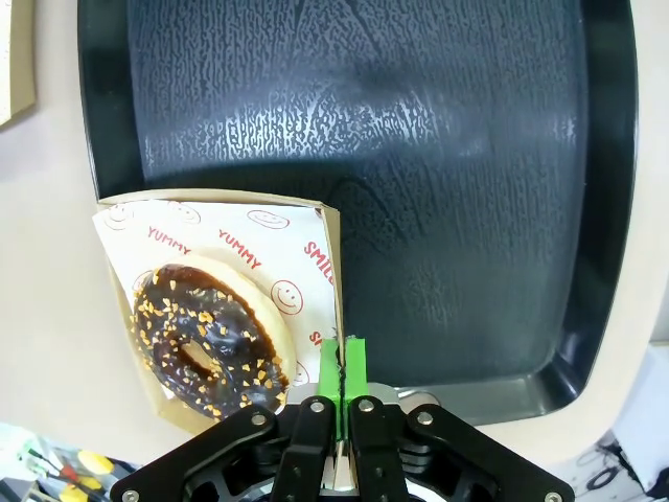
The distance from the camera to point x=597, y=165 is 0.17 meters.
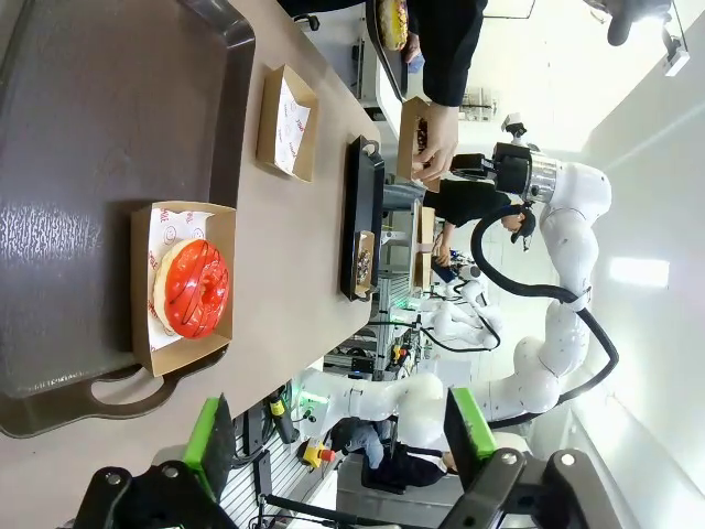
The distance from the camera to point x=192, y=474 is 0.09 meters.
